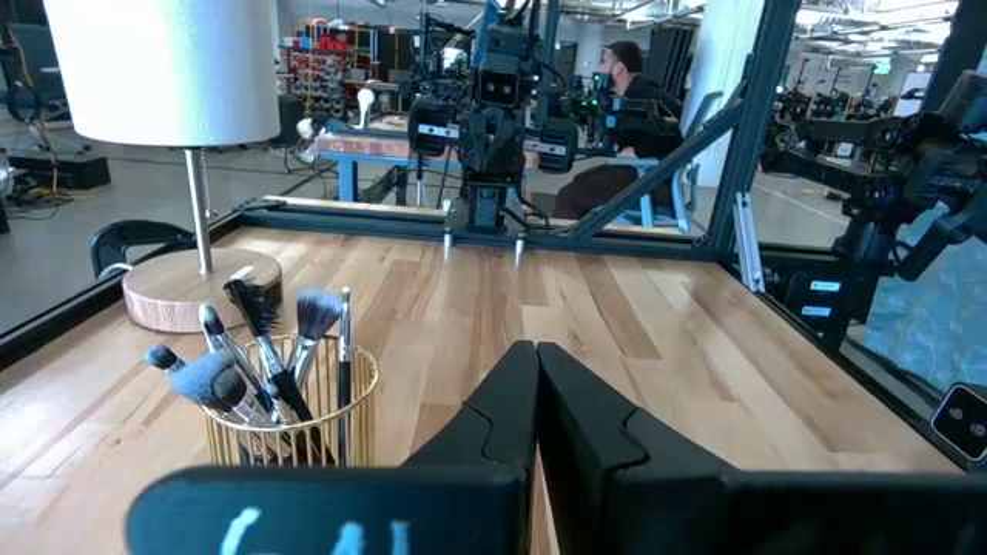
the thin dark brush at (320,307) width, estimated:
21 mm
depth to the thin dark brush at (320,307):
249 mm
